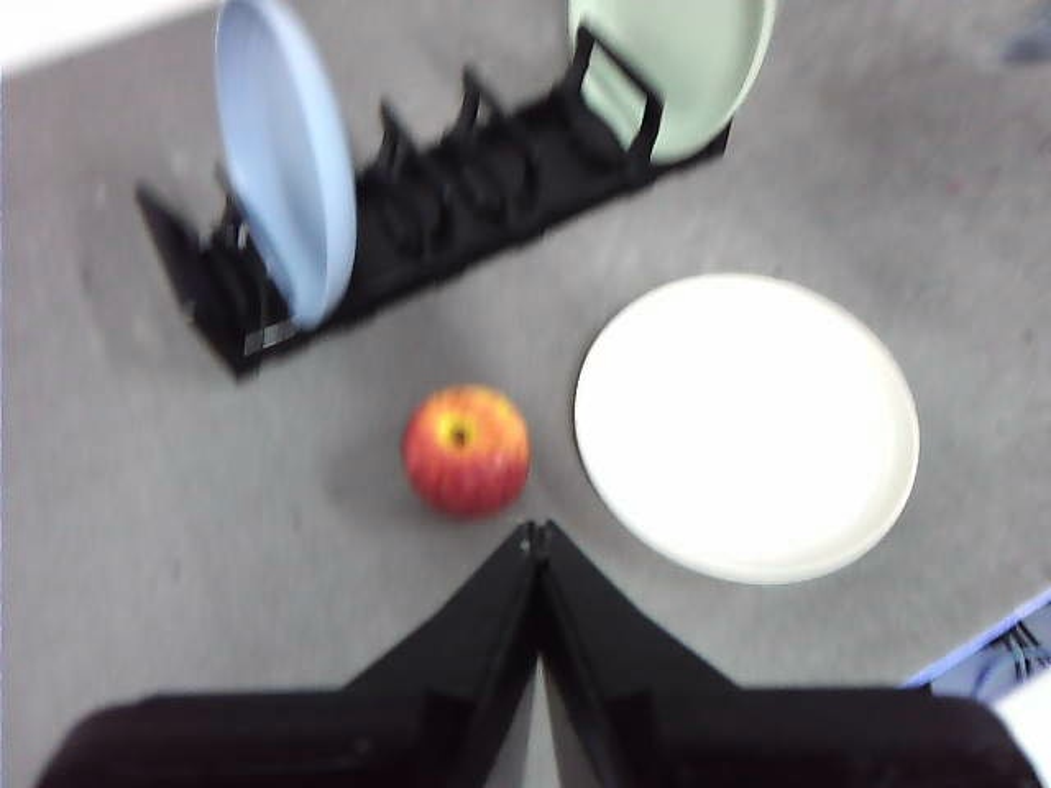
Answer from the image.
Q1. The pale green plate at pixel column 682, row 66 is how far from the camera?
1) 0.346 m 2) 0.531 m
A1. 2

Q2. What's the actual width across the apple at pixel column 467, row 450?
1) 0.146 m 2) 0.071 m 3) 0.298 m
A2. 2

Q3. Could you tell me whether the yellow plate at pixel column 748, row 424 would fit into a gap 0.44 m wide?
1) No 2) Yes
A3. 2

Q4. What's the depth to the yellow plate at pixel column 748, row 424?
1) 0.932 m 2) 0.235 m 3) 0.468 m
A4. 3

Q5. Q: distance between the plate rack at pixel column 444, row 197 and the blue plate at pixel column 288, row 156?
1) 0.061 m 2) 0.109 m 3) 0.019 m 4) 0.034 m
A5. 2

